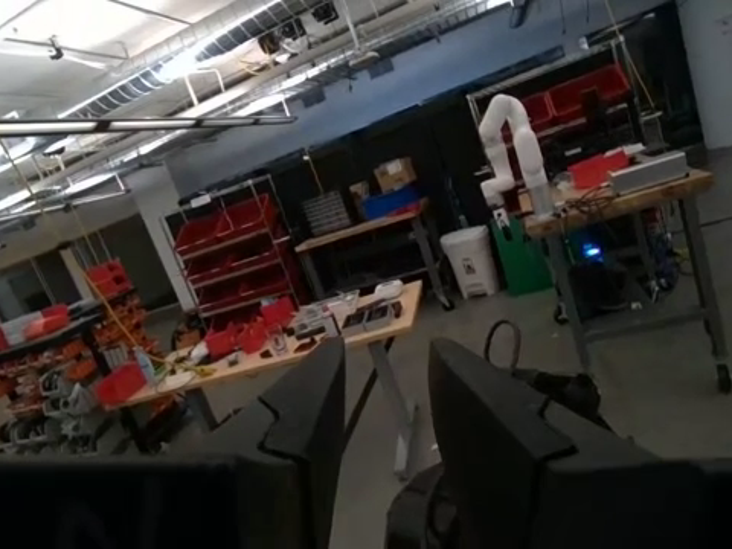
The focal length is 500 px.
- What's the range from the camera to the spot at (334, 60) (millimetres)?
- 5222mm
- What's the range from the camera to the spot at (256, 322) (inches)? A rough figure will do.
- 128in
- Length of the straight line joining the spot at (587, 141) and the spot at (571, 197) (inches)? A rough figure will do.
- 72in
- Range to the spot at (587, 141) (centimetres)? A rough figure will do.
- 417cm
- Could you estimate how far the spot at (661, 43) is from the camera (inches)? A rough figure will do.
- 217in
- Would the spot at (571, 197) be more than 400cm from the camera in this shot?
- no
